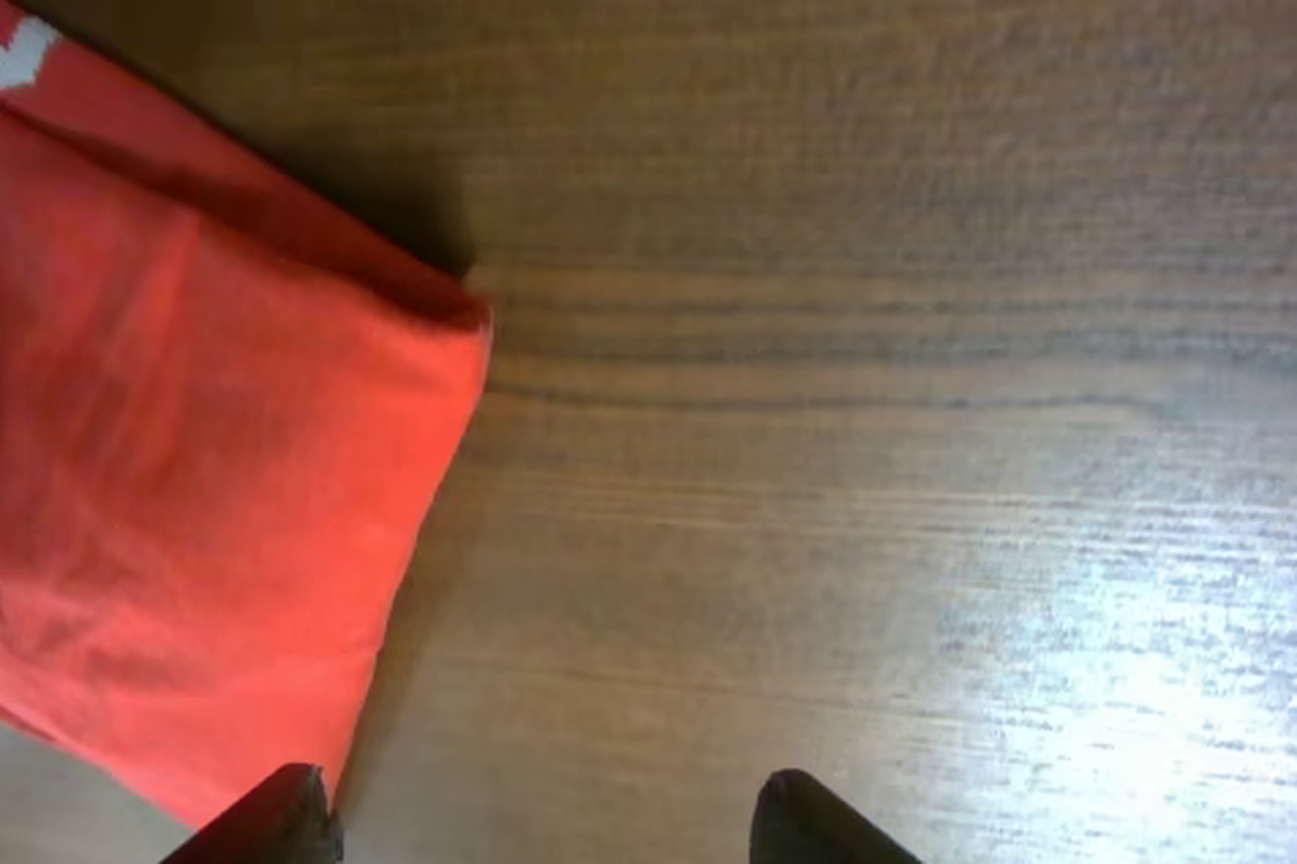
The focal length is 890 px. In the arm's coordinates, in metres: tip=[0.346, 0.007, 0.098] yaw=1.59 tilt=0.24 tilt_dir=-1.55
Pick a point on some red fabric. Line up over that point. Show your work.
Red fabric: at (77, 385)
Spot straight below the gripper: (662, 448)
Error right in the image ≈ -0.129 m
Error up in the image ≈ 0.009 m
Image right, in the arm's axes = (cos(yaw), sin(yaw)) = (cos(1.59), sin(1.59)) = (-0.019, 1.000)
Image up, in the arm's axes = (-sin(yaw), cos(yaw)) = (-1.000, -0.019)
Move = error right · image right + error up · image up = -0.129 · (-0.019, 1.000) + 0.009 · (-1.000, -0.019) = (-0.007, -0.129) m
New position = tip + move = (0.346, 0.007) + (-0.007, -0.129) = (0.339, -0.122) m
Distance to move = √((-0.007)² + (-0.129)²) = 0.129 m
Lined up before moving (within 0.02 m)? 0.129 ≥ 0.02, so no
